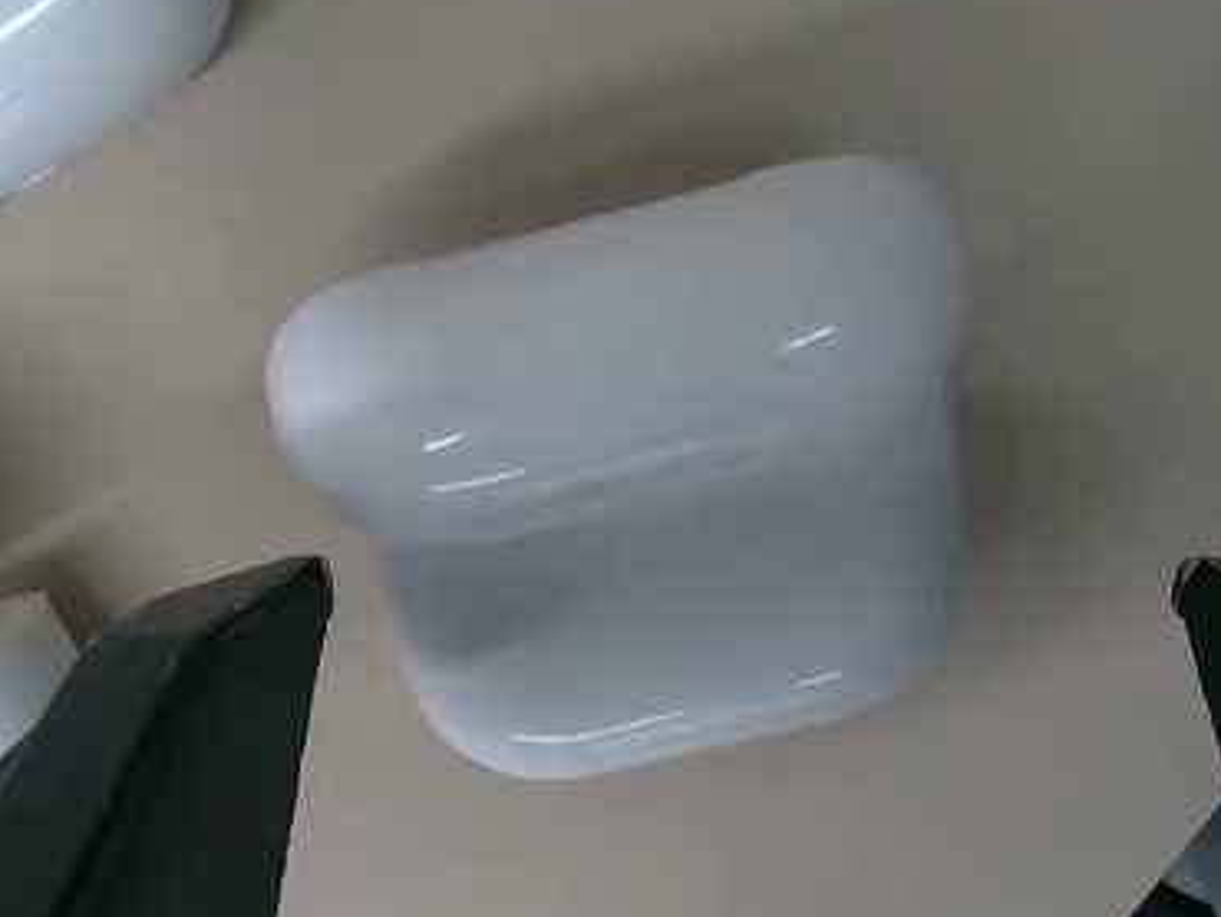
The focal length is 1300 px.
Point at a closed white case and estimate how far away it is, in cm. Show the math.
Position in the image: (631, 503)
Opposite edges: (372, 556), (950, 405)
Span in pixels = sqrt((950 - 372)^2 + (556 - 405)^2) = 597 px
Real span ≈ 4.8 cm
Distance from the camera = focal length * real span / span in pixels = 1300 * 4.8 / 597 = 10.5 cm
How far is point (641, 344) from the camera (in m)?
0.091
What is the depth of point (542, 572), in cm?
10.3
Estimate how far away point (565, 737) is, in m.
0.106
